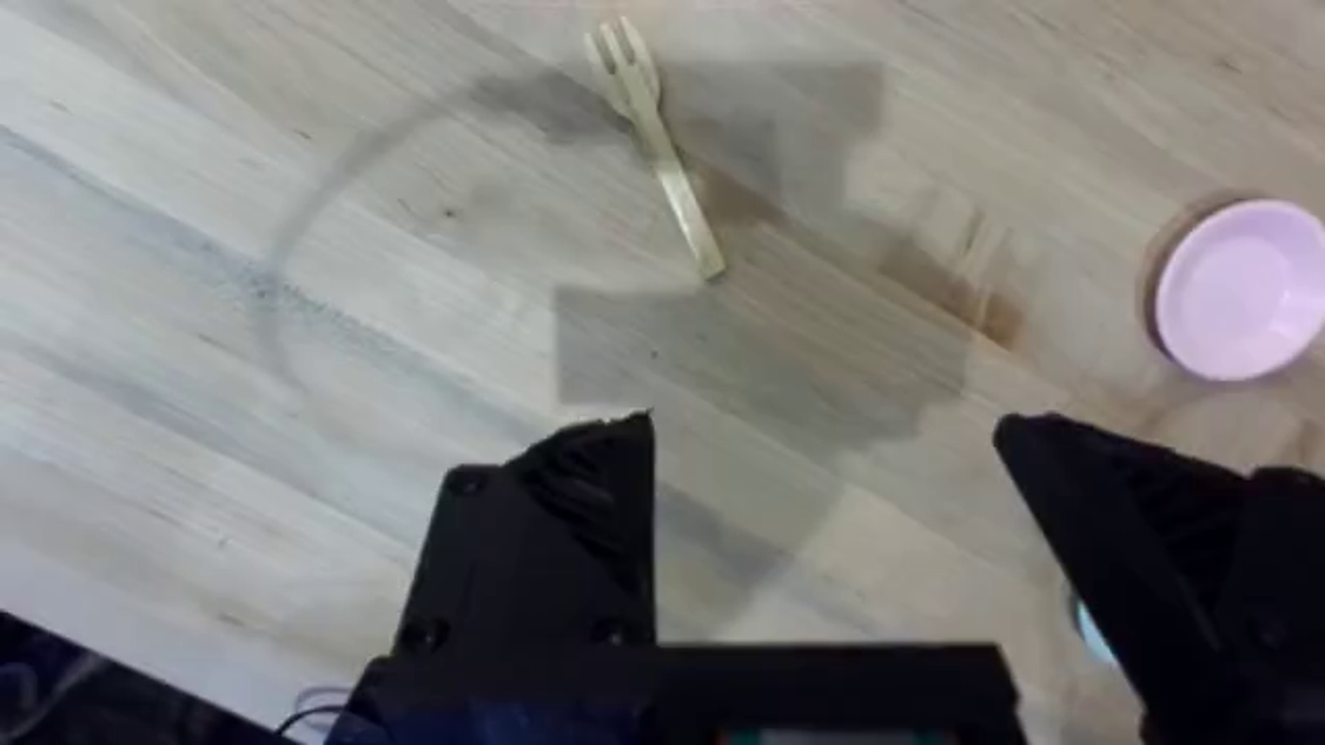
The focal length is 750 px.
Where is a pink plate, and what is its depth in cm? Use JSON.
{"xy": [1239, 296], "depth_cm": 34.1}
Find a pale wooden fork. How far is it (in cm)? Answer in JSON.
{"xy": [613, 42], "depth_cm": 31.4}
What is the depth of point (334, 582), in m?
0.375
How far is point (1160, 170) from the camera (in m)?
0.331
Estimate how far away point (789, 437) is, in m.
0.360
